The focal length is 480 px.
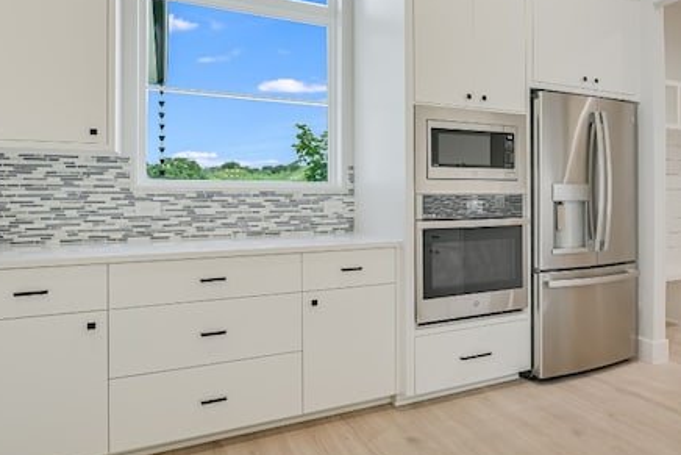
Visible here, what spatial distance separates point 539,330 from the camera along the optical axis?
8.96 feet

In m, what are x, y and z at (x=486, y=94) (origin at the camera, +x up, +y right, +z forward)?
(0.73, 0.80, 2.53)

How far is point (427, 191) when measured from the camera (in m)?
2.43

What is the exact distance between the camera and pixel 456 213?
8.26 ft

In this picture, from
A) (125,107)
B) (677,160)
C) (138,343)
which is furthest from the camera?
(677,160)

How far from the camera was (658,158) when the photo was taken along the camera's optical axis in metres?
2.91

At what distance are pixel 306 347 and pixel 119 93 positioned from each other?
5.15ft

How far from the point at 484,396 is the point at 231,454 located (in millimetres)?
1317

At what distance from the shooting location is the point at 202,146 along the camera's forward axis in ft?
9.19

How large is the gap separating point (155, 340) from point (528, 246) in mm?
1962

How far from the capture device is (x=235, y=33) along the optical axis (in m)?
2.83

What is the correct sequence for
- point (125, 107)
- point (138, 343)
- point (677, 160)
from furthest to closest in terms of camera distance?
point (677, 160)
point (125, 107)
point (138, 343)

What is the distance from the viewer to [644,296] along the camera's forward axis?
3041mm

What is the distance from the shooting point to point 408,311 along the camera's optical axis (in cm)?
246

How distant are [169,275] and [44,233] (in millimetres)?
804

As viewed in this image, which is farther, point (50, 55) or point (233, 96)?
point (233, 96)

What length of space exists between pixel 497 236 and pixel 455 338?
60cm

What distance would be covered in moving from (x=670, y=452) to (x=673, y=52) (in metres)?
3.82

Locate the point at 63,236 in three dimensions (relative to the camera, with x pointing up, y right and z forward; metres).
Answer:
(-0.03, -1.33, 2.46)

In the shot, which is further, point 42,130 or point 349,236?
point 349,236

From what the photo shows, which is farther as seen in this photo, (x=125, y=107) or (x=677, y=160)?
(x=677, y=160)

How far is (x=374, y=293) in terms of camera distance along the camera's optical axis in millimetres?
2427

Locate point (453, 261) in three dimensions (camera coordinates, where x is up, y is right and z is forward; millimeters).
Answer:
(-176, 605, 2530)
